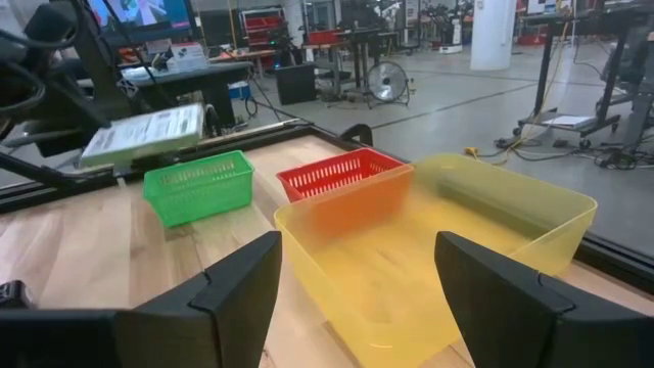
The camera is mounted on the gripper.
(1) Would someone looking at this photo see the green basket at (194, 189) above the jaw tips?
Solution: yes
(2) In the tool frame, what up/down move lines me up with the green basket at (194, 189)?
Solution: down by 0.110 meters
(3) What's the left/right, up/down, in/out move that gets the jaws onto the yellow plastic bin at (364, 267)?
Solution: right by 0.027 meters; down by 0.147 meters; forward by 0.202 meters
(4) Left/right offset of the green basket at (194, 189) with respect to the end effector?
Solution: left by 0.197 meters
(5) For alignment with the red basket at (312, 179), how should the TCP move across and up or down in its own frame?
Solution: left by 0.034 meters; down by 0.103 meters
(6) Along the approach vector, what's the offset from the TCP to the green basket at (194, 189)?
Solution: ~0.332 meters
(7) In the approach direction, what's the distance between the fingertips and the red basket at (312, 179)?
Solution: ~0.356 meters
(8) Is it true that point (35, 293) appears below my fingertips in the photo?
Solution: yes
